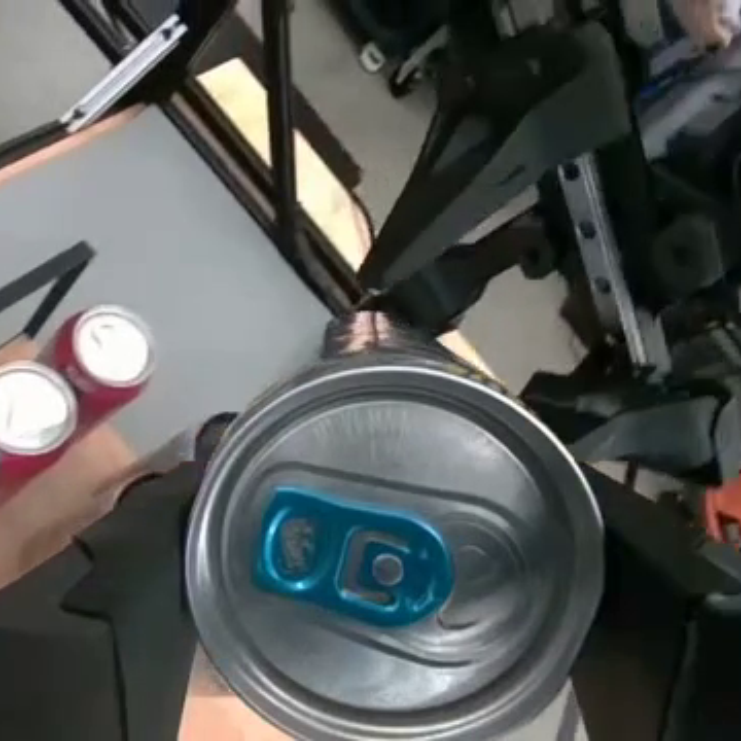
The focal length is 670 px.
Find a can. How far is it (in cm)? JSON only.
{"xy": [394, 536], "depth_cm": 8.6}
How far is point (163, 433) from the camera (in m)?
0.588
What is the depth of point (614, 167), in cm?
20.4
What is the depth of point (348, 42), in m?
2.654
